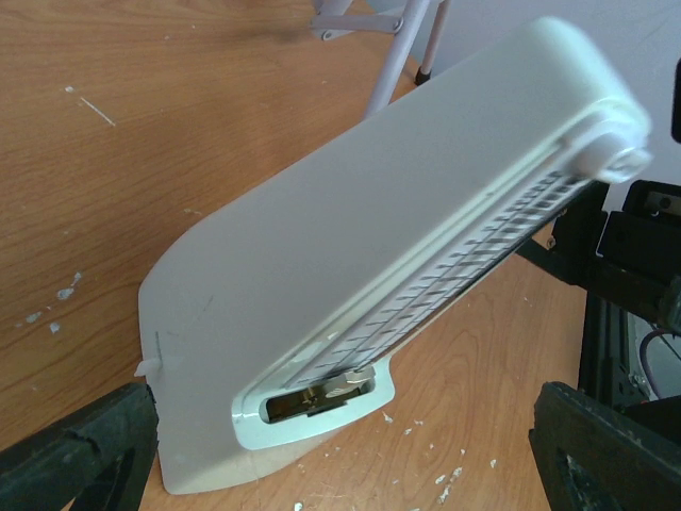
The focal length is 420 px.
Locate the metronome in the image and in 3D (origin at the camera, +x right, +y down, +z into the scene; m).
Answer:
(363, 277), at (0.007, 0.005, 0.107)

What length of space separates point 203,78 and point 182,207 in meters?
0.125

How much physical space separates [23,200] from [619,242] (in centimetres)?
30.9

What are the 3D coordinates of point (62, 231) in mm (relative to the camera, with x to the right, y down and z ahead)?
(-133, -12, 200)

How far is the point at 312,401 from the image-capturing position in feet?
0.506

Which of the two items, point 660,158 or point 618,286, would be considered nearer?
point 618,286

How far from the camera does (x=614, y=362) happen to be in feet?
1.569

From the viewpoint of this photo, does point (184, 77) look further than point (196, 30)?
No

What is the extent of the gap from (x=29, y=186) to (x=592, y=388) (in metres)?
0.514

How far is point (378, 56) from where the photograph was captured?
1.745ft

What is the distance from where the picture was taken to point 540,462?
9.0cm

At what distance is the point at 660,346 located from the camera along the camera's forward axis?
616 millimetres

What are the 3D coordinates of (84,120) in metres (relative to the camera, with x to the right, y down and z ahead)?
(-0.145, -0.078, 0.236)

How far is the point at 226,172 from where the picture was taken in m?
0.281

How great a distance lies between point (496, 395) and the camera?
339 mm

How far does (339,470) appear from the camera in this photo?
22.6cm

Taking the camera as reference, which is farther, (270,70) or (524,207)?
(270,70)

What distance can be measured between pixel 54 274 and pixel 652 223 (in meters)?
0.298
